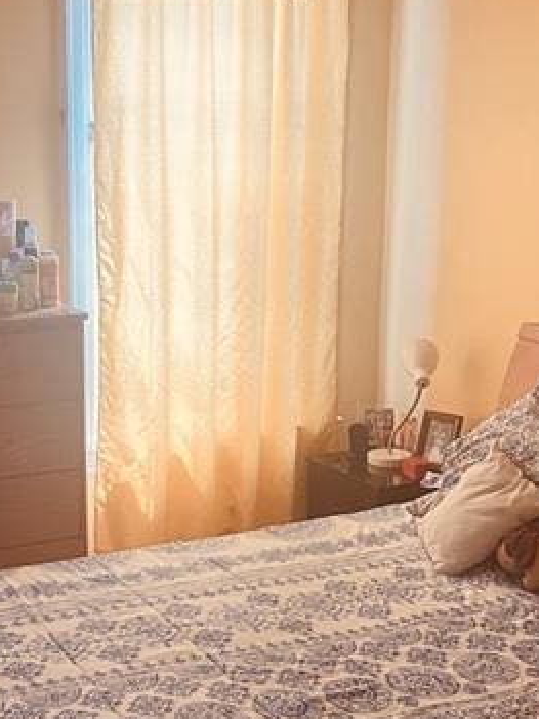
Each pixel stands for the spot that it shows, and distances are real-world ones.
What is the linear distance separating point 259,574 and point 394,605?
34 cm

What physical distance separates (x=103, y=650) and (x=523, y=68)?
7.16 feet

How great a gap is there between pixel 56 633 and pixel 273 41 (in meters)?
2.13

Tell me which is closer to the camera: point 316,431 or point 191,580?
point 191,580

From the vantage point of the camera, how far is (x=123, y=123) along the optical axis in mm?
3487

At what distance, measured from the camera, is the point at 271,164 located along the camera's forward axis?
3751mm

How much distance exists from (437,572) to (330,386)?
1350 mm

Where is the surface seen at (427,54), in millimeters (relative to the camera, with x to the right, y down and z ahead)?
(515, -1002, 3868)

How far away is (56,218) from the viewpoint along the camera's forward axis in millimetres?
3532

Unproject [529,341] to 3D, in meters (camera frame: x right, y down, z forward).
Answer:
(0.76, -0.05, 3.44)

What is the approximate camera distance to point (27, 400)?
3.10 m

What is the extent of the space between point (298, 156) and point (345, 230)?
0.37 metres

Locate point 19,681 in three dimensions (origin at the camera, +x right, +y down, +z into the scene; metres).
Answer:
(-0.47, 0.60, 2.12)

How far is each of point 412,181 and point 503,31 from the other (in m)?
0.60

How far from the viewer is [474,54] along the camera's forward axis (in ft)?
12.1

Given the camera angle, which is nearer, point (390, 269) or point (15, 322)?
point (15, 322)

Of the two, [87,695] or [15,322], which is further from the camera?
[15,322]

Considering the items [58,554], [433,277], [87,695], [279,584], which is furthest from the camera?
[433,277]

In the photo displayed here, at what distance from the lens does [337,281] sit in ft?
13.1

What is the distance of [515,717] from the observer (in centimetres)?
209

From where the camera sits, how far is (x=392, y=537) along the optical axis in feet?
9.86

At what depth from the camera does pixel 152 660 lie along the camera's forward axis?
223 cm

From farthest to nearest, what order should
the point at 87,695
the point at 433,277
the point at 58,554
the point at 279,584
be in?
the point at 433,277 → the point at 58,554 → the point at 279,584 → the point at 87,695
